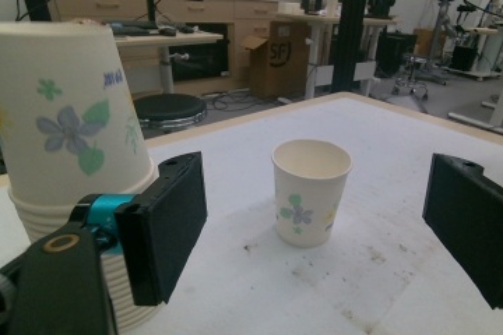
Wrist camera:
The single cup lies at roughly 24 centimeters from the camera.
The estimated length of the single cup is 10 centimeters.
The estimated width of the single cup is 5 centimeters.
